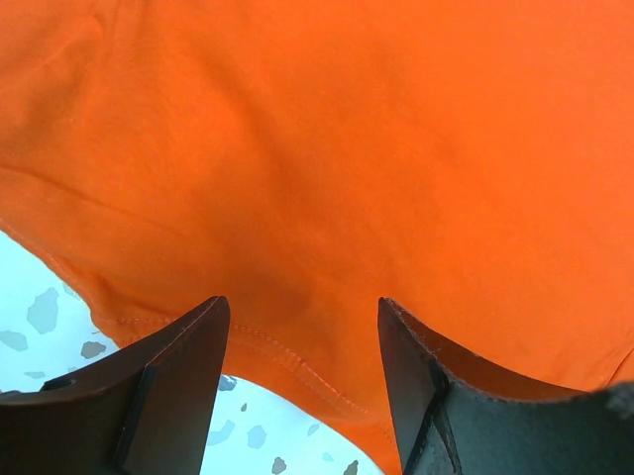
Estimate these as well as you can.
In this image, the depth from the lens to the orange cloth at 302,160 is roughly 0.189 m.
